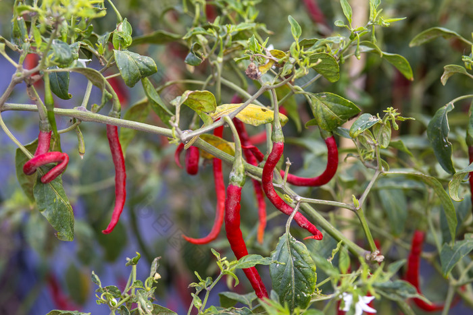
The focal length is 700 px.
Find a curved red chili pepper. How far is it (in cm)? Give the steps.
Position in the image: (255, 181)
Edges: (237, 118), (261, 242)
Apparent size = sqrt((261 - 237)**2 + (242 - 118)**2) = 126 px
Actual size ~ 11.6 cm
Depth = focal length * actual size / apparent size = 700 * 11.6 / 126 = 64.4 cm
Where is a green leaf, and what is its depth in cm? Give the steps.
Position in the image: (292, 272)
Edges: (286, 233), (299, 307)
Apparent size = sqrt((299 - 286)**2 + (307 - 233)**2) = 75 px
Actual size ~ 5.7 cm
Depth = focal length * actual size / apparent size = 700 * 5.7 / 75 = 53.2 cm
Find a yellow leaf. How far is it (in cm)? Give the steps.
Position in the image: (249, 114)
Edges: (211, 113), (287, 119)
Apparent size = sqrt((287 - 211)**2 + (119 - 113)**2) = 76 px
Actual size ~ 6.2 cm
Depth = focal length * actual size / apparent size = 700 * 6.2 / 76 = 57.1 cm
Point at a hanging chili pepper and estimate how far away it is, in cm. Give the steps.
Position in the image: (236, 216)
Edges: (225, 117), (260, 298)
Apparent size = sqrt((260 - 225)**2 + (298 - 117)**2) = 184 px
Actual size ~ 14.4 cm
Depth = focal length * actual size / apparent size = 700 * 14.4 / 184 = 54.8 cm
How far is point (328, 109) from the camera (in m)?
0.573
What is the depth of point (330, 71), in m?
0.570
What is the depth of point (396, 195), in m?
0.807
